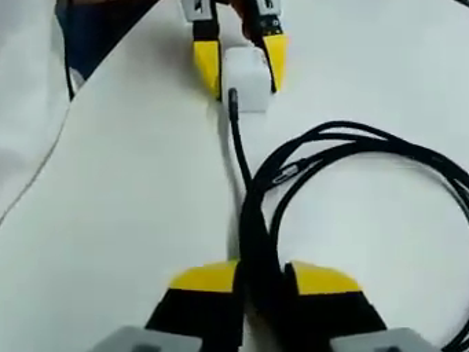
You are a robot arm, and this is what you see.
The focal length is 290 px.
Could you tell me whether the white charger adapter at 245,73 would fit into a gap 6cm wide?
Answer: yes
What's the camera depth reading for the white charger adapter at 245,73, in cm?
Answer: 20.4cm
